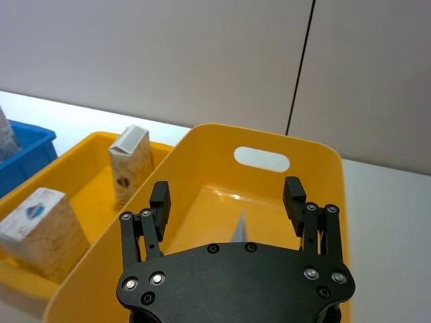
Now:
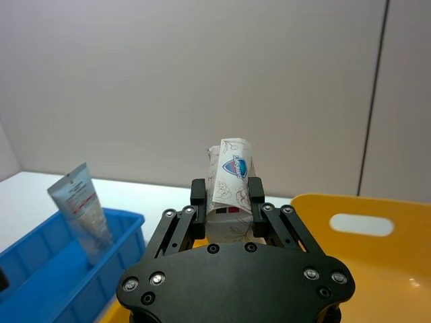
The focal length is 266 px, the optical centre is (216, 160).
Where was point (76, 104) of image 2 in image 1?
out of view
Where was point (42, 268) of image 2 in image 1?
out of view
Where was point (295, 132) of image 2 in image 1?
[225, 61]
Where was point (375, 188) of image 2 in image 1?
[300, 131]
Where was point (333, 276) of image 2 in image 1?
on the gripper
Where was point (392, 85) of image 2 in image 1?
[323, 17]
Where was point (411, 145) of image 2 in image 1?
[336, 88]
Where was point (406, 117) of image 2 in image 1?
[333, 56]
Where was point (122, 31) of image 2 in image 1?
out of view
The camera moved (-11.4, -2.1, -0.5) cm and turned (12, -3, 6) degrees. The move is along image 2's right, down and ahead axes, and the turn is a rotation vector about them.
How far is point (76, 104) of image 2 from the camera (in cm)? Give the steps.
In image 1: out of view, so can't triangulate
Estimated depth ≈ 59.5 cm
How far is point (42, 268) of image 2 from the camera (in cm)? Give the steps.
In image 1: out of view, so can't triangulate
Estimated depth ≈ 43.7 cm
